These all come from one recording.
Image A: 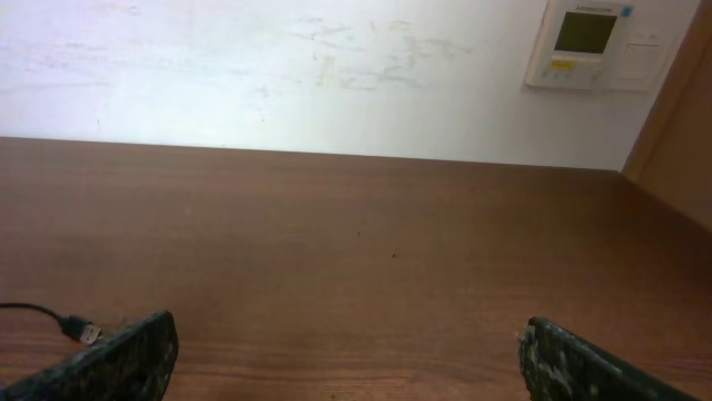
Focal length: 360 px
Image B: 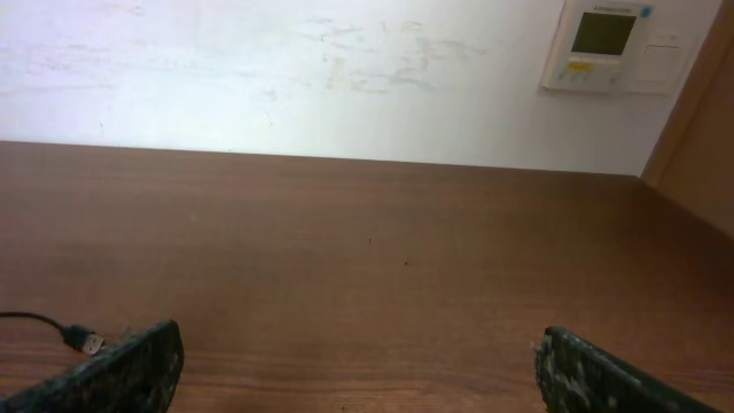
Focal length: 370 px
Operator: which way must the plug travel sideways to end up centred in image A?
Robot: right
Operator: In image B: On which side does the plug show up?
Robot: left
